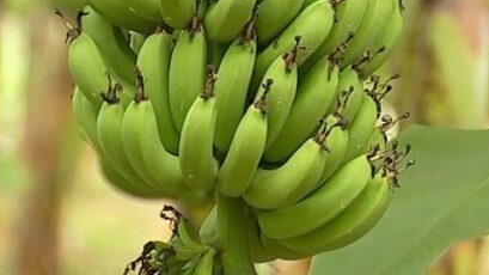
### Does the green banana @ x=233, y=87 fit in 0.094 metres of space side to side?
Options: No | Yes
Yes

